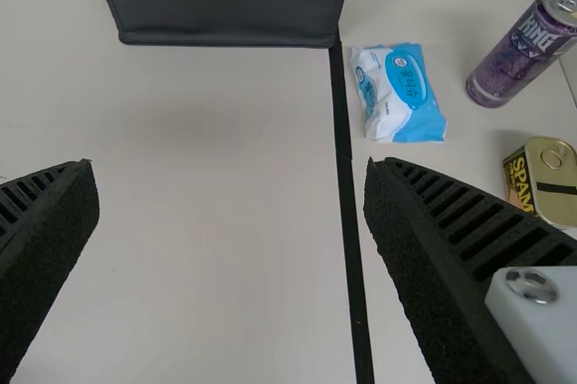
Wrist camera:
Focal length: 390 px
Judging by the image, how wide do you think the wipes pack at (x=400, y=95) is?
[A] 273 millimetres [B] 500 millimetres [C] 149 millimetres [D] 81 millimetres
D
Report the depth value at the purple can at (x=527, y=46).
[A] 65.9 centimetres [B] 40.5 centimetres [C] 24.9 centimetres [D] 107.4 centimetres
B
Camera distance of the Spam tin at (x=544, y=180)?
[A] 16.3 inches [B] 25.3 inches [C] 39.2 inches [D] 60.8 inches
A
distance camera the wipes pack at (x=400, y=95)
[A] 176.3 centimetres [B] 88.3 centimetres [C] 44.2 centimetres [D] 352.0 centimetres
C
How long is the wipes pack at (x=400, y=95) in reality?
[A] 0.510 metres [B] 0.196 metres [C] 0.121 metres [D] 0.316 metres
C
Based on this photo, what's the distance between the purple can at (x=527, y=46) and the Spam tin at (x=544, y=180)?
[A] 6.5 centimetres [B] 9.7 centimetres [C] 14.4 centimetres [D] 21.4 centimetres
C
